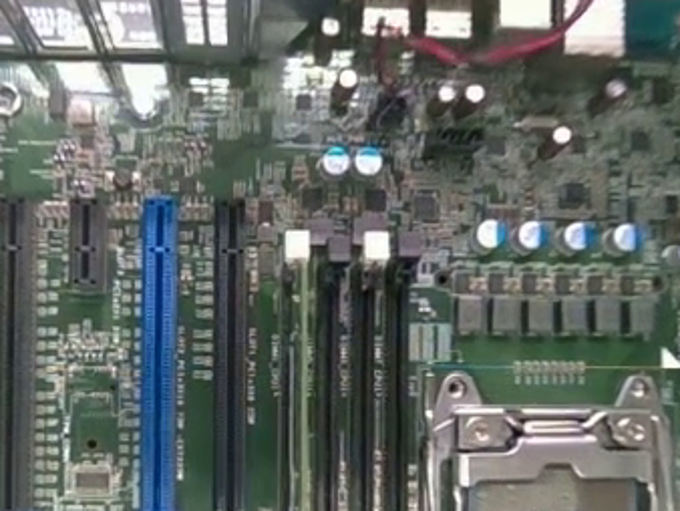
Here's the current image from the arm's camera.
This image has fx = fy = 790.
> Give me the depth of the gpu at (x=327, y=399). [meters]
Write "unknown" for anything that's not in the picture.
unknown
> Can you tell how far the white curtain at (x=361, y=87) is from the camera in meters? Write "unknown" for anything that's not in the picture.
unknown
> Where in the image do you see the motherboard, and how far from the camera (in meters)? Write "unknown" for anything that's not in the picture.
(x=97, y=427), 0.221 meters
